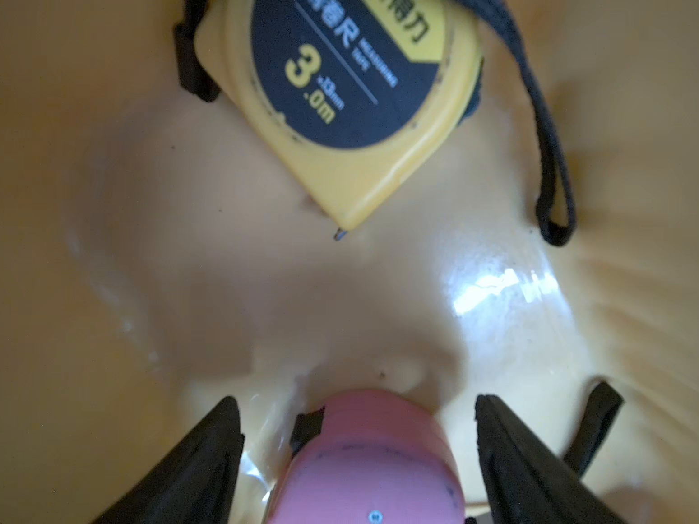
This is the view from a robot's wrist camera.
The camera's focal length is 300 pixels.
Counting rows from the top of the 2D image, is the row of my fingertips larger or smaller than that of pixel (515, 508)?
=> smaller
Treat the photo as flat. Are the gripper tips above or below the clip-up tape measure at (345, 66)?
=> below
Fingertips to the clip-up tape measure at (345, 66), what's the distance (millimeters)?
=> 91
